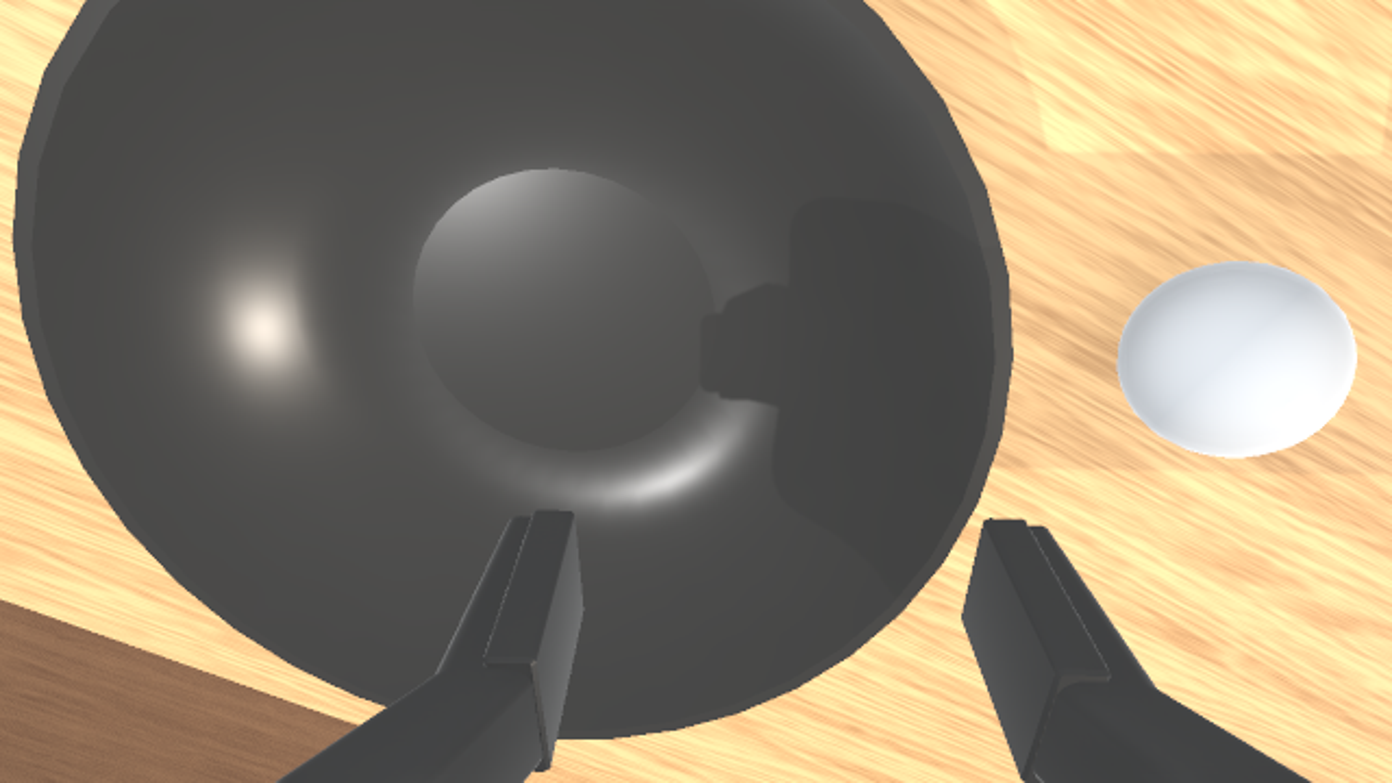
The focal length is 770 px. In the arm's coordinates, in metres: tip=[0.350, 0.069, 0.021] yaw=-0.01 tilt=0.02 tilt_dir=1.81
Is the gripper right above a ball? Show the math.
Ball: at (1236, 359)
Spot straight below the gripper: (757, 375)
Gap right in the image ≈ 0.085 m
Gap up in the image ≈ 0.019 m
Image right, in the arm's axes = (cos(yaw), sin(yaw)) = (cos(-0.01), sin(-0.01)) = (1.000, -0.010)
Image up, in the arm's axes = (-sin(yaw), cos(yaw)) = (0.010, 1.000)
Move = gap right × image right + gap up × image up = 0.085 × (1.000, -0.010) + 0.019 × (0.010, 1.000) = (0.085, 0.018) m
New position = tip + move = (0.350, 0.069) + (0.085, 0.018) = (0.435, 0.087) m
Distance to move = √(0.085² + 0.018²) = 0.087 m
Lined up (within 0.02 m)? 0.087 ≥ 0.02, so no
